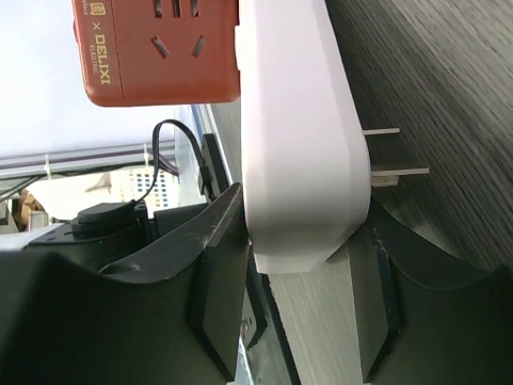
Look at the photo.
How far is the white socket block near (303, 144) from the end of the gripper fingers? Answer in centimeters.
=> I estimate 4.8cm.
